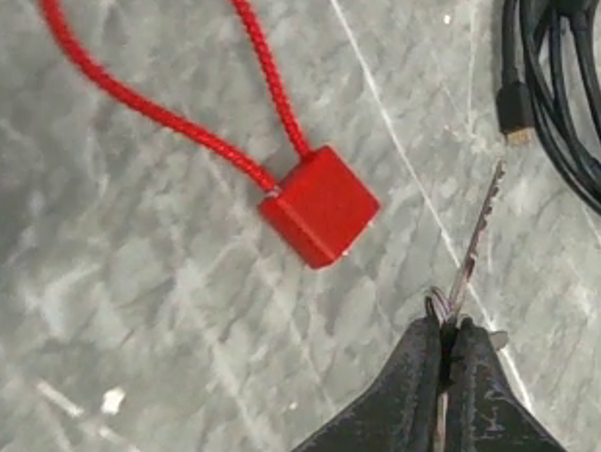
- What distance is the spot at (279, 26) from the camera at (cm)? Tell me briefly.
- About 32.7 centimeters from the camera.
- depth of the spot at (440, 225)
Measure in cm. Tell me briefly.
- Looks like 34.1 centimeters.
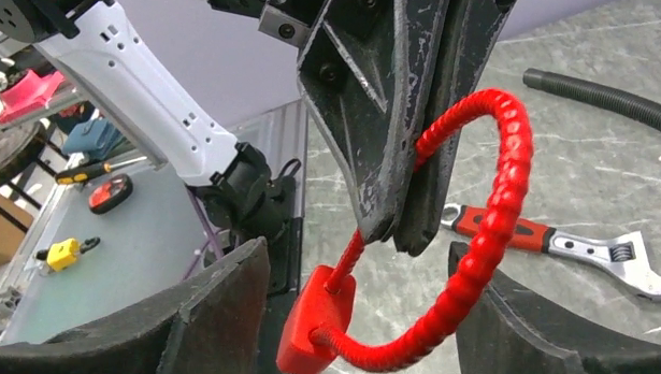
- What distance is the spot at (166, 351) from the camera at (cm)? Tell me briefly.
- About 8.1 centimeters from the camera.
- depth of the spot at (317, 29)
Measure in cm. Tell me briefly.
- Looks like 16.2 centimeters.
